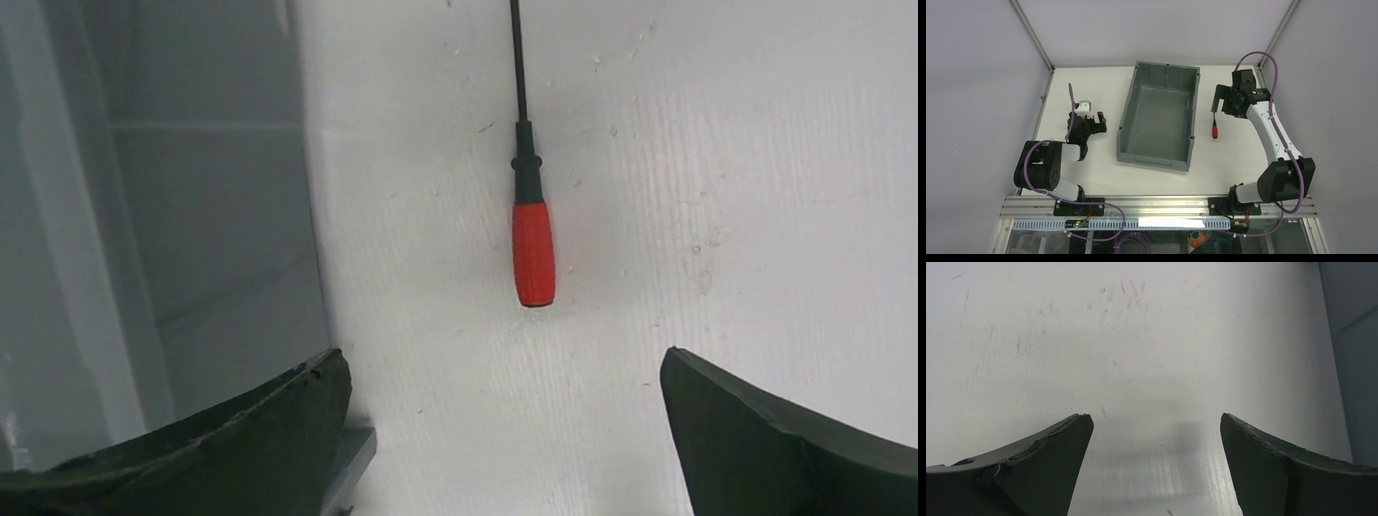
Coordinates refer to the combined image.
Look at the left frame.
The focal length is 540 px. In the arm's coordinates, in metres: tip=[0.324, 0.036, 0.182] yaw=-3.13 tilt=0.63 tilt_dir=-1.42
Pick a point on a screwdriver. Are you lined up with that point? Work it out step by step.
Screwdriver: at (532, 244)
Where the gripper would land, going straight down: (533, 256)
Gap right in the picture: about -0.001 m
Gap up in the picture: about 0.006 m
Picture right, in the arm's axes = (cos(yaw), sin(yaw)) = (cos(-3.13), sin(-3.13)) = (-1.000, -0.012)
Picture up, in the arm's axes = (-sin(yaw), cos(yaw)) = (0.012, -1.000)
Move = gap right * picture right + gap up * picture up = -0.001 * (-1.000, -0.012) + 0.006 * (0.012, -1.000) = (0.001, -0.006) m
Target = tip + move = (0.324, 0.036) + (0.001, -0.006) = (0.325, 0.030) m
Length of the move = sqrt(0.001^2 + (-0.006)^2) = 0.006 m
Lined up (within 0.02 m)? 0.006 < 0.02, so yes
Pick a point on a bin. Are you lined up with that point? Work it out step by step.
Bin: at (168, 213)
Where the gripper would land, going straight down: (533, 256)
Gap right in the picture: about -0.117 m
Gap up in the picture: about 0.036 m
Picture right, in the arm's axes = (cos(yaw), sin(yaw)) = (cos(-3.13), sin(-3.13)) = (-1.000, -0.012)
Picture up, in the arm's axes = (-sin(yaw), cos(yaw)) = (0.012, -1.000)
Move = gap right * picture right + gap up * picture up = -0.117 * (-1.000, -0.012) + 0.036 * (0.012, -1.000) = (0.117, -0.035) m
Target = tip + move = (0.324, 0.036) + (0.117, -0.035) = (0.441, 0.001) m
Length of the move = sqrt(0.117^2 + (-0.035)^2) = 0.122 m
Lined up (within 0.02 m)? 0.122 >= 0.02, so no
